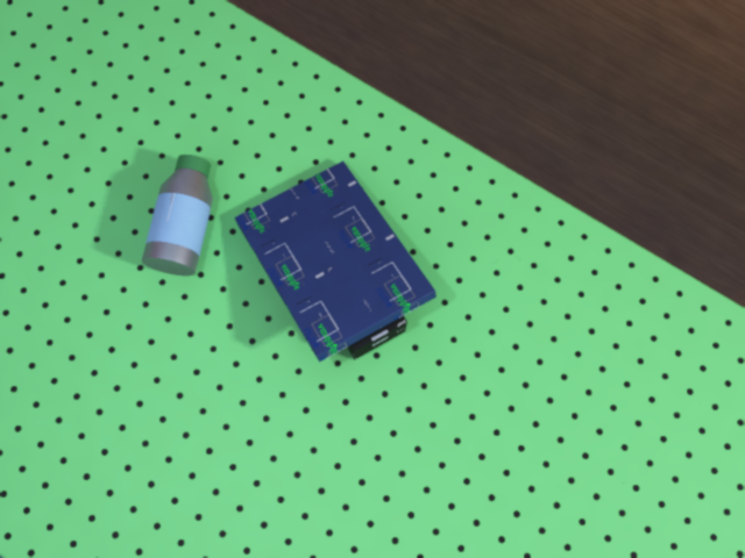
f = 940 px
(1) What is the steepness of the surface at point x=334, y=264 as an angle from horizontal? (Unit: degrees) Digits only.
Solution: 16
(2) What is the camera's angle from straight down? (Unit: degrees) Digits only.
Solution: 16
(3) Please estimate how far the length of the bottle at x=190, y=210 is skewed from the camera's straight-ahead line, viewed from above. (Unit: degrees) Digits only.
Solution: 7
